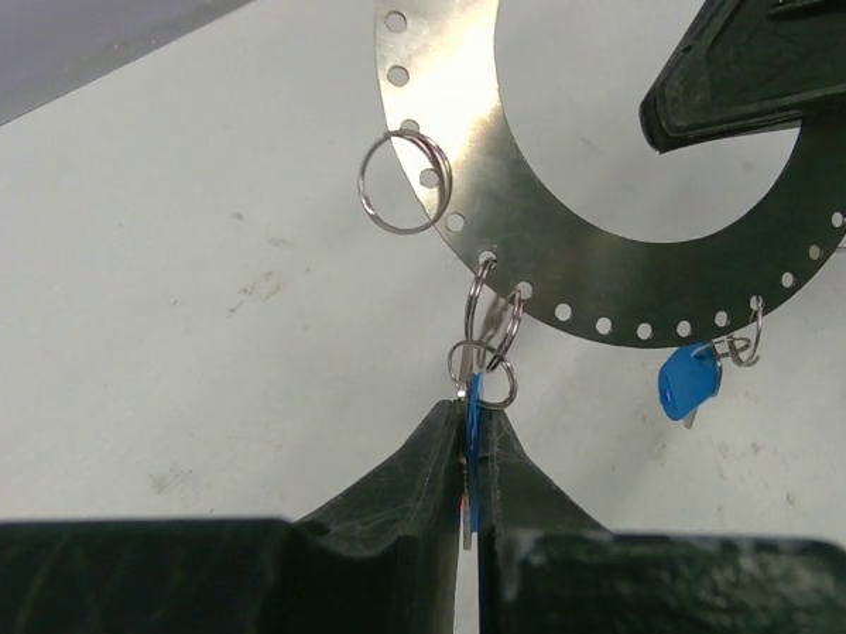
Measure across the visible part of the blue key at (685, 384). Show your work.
Actual size ≈ 2.3 cm
Edge pixels: (665, 411), (713, 348)
Size in pixels = sqrt((713 - 665)^2 + (411 - 348)^2) = 79 px
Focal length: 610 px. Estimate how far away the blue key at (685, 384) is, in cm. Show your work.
Depth = focal length * actual size / size in pixels = 610 * 2.3 / 79 = 17.8 cm
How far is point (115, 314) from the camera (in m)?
0.340
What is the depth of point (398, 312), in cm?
36.9
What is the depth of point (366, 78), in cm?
45.8
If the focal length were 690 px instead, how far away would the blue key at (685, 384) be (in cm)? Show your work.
Depth = focal length * actual size / size in pixels = 690 * 2.3 / 79 = 20.1 cm
